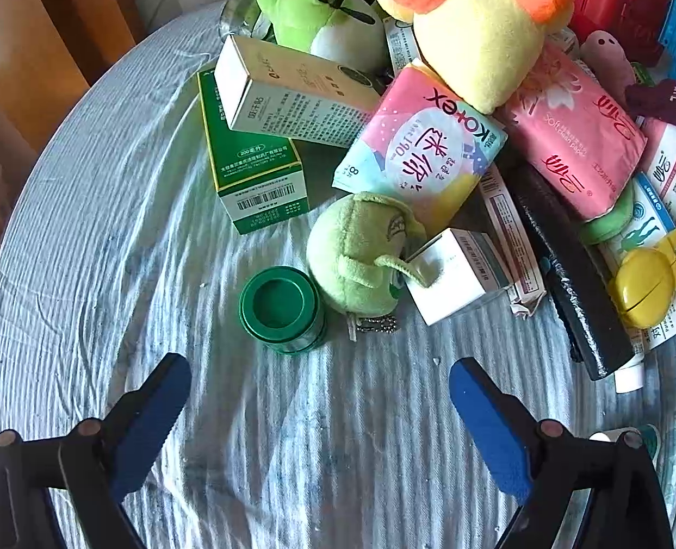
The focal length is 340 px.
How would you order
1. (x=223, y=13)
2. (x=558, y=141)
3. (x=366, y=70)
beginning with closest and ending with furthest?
(x=558, y=141) < (x=366, y=70) < (x=223, y=13)

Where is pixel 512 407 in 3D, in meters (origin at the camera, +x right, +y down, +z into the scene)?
(0.050, 0.037, 0.080)

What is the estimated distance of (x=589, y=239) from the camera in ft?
0.632

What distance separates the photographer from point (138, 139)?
0.280 metres

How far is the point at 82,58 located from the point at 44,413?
2.047ft

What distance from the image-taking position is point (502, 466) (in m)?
0.071

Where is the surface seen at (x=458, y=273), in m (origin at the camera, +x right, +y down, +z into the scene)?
(0.057, 0.000, 0.150)

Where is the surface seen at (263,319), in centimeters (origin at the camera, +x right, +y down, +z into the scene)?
(-3.7, 2.3, 16.6)

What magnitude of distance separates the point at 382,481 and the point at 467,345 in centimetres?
9.7

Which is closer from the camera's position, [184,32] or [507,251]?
[507,251]

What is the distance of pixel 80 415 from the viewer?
0.178 m

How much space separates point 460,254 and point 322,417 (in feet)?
0.379

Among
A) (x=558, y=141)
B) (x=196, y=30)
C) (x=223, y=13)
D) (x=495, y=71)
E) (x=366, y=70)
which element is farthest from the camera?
(x=196, y=30)

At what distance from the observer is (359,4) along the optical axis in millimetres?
213

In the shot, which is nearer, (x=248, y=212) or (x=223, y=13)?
(x=248, y=212)

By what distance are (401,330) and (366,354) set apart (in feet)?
0.086

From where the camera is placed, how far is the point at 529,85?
16.4 centimetres

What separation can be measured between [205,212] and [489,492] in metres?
0.279

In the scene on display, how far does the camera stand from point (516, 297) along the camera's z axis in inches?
7.41

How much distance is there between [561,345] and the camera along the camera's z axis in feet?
0.617

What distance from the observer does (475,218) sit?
8.07 inches

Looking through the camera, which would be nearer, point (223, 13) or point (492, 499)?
point (492, 499)

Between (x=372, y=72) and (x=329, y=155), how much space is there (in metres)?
0.096
